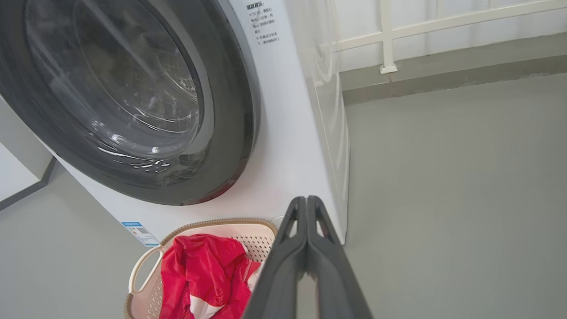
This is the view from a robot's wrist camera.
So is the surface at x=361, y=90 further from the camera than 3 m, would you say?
No.

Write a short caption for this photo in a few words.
Laundry basket beside a front-loading washing machine

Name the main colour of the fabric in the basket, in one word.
Red

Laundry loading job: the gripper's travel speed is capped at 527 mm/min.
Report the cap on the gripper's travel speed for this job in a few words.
527 mm/min

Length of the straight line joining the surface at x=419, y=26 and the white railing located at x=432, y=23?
0.055 m.

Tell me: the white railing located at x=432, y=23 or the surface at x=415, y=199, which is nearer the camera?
The surface at x=415, y=199.

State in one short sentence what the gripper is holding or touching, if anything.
The gripper does not appear to be holding anything.

